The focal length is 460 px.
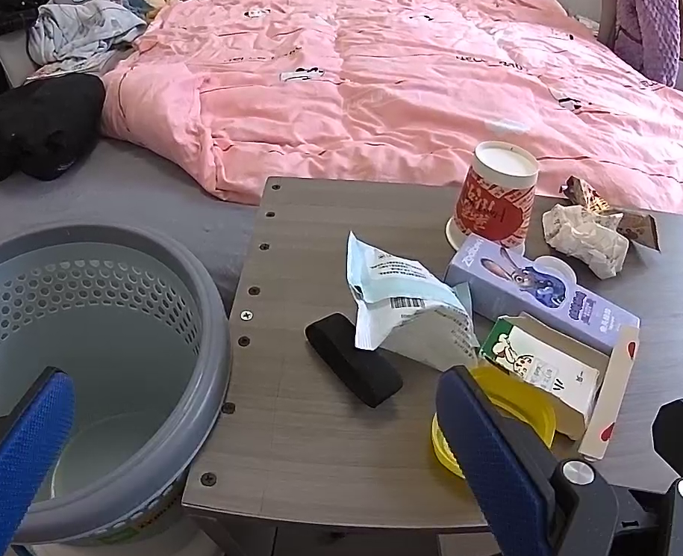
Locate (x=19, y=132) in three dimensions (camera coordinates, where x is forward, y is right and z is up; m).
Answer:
(0.580, -0.509, 0.235)

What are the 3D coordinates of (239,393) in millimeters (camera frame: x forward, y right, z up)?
(266, -60, -70)

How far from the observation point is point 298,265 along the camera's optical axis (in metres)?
0.35

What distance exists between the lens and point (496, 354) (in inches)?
10.44

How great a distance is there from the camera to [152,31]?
1196 millimetres

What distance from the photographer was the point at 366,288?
0.26 meters

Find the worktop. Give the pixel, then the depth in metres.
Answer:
(313,450), 0.244 metres

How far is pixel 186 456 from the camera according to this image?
221 mm

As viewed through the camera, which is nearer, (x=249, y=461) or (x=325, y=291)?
(x=249, y=461)

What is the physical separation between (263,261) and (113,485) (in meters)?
0.20

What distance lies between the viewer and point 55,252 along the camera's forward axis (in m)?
0.34

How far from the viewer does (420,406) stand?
0.27 metres

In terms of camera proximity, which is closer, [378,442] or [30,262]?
[378,442]

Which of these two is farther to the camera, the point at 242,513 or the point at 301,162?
the point at 301,162

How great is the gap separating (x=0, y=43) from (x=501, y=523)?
169.7 centimetres

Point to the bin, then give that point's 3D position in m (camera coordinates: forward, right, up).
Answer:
(60, 345), at (0.388, -0.273, -0.070)

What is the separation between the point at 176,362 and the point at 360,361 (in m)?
0.21

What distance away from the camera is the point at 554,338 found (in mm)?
275

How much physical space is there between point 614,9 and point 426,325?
1.86 meters

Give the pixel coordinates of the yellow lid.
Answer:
(528, 412)
